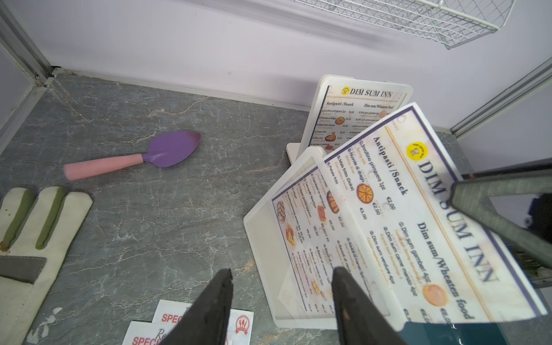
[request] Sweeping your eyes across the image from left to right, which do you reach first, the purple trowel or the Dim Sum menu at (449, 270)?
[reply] The purple trowel
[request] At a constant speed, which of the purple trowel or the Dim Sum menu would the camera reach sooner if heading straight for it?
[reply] The Dim Sum menu
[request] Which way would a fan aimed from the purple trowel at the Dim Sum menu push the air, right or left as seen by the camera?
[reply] Right
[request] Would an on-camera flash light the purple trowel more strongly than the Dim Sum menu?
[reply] No
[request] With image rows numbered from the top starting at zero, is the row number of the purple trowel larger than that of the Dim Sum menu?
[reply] No
